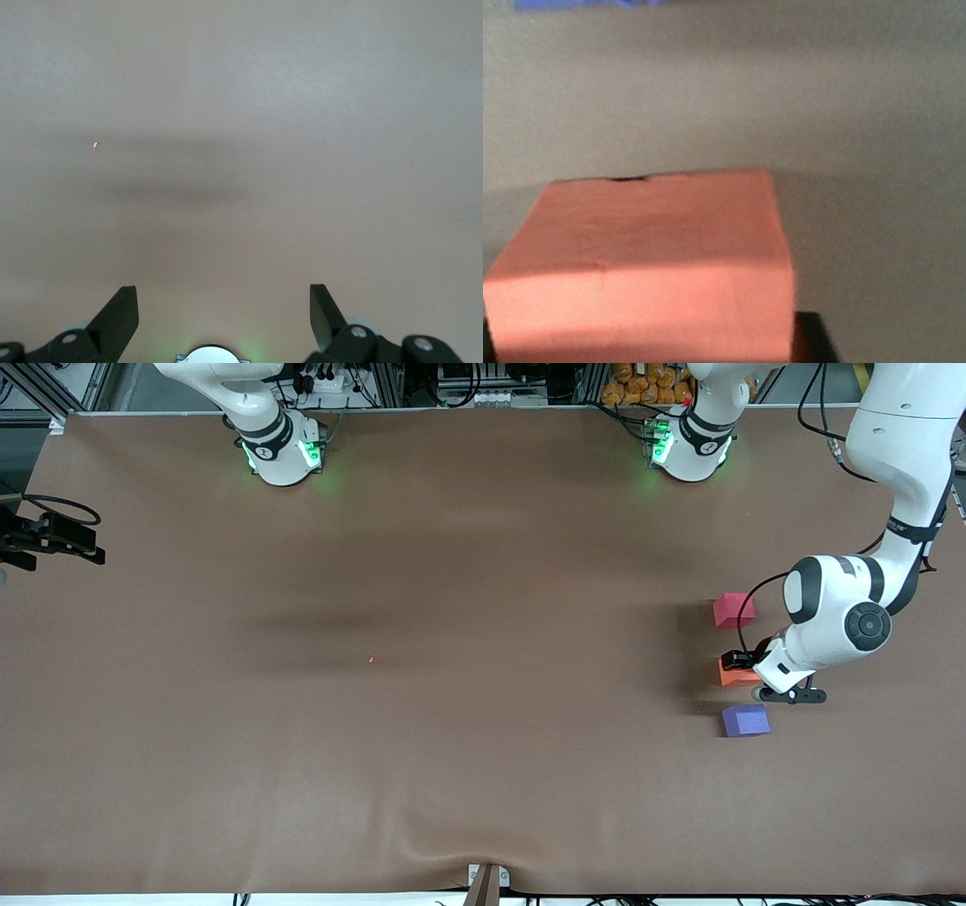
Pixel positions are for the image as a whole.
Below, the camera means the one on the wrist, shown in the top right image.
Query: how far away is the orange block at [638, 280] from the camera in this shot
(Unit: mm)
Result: It's about 119 millimetres away.
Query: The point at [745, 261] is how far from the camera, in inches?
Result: The depth is 4.7 inches.
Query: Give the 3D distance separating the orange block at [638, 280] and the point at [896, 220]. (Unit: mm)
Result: I'd say 94 millimetres.
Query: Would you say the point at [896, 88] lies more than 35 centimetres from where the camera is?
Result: no
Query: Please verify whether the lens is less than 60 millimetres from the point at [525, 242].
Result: no
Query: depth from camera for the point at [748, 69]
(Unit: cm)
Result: That's 16.5 centimetres.
